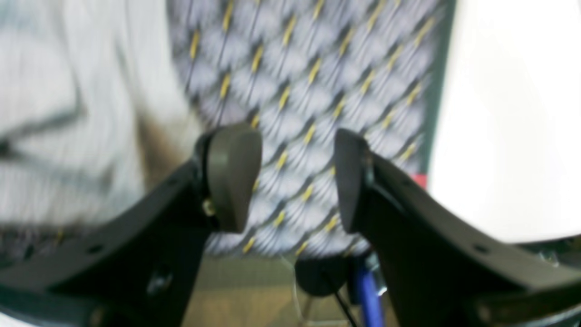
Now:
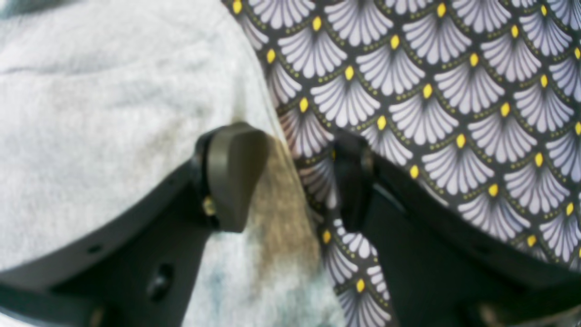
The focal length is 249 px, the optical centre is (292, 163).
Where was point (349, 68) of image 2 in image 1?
out of view
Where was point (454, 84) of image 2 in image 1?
out of view
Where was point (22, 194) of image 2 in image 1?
out of view
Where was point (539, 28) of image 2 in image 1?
out of view
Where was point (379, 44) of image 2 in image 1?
out of view
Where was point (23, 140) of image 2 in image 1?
out of view
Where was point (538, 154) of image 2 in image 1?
out of view
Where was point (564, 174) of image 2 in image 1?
out of view
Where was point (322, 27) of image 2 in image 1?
out of view
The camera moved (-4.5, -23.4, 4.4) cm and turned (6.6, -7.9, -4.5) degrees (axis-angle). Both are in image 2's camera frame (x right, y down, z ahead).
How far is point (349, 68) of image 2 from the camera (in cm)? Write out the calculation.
Same point in image 1: out of view, so can't triangulate
Depth ~ 11.7 cm
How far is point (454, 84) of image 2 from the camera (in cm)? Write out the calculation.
Same point in image 1: out of view, so can't triangulate
Depth ~ 11.8 cm
